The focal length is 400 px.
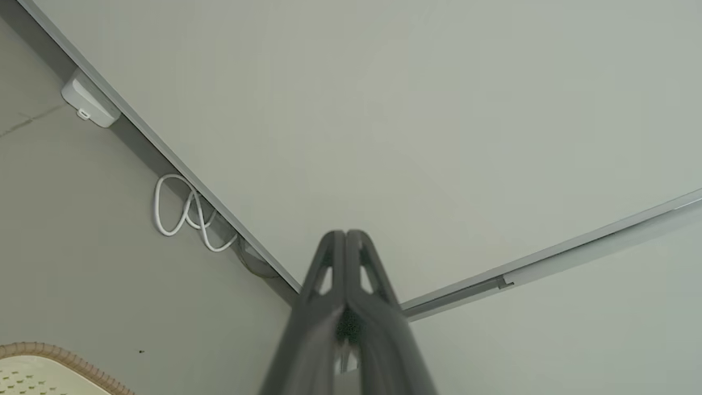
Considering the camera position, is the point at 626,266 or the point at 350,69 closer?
the point at 350,69

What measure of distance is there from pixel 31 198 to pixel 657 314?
1.267 metres

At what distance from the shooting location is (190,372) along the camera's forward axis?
0.656 metres

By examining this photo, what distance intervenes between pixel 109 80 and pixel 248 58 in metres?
0.250

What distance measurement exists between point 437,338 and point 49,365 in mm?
846

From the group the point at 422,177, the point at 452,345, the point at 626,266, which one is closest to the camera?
the point at 422,177

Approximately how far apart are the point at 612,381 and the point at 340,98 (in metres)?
1.076

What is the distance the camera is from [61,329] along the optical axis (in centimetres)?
51.7

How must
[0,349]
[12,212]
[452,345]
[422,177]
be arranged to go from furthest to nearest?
[452,345]
[422,177]
[12,212]
[0,349]

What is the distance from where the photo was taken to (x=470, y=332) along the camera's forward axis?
983 mm

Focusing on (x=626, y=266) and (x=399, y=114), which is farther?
(x=626, y=266)

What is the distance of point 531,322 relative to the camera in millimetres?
944

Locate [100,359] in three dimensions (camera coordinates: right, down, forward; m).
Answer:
(-0.349, 0.226, 0.540)

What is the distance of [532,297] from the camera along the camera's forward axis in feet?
2.963

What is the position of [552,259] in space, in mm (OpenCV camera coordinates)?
(442, 135, 851)

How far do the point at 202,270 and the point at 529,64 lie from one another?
2.304 ft

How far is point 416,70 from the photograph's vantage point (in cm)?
64.9

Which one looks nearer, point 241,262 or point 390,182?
point 390,182

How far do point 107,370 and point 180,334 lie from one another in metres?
0.139

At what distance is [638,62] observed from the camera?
62.0 cm

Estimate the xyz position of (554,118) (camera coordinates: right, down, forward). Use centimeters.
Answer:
(35.2, -13.7, 67.8)

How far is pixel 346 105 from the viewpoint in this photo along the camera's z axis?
684 millimetres

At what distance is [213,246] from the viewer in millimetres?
849
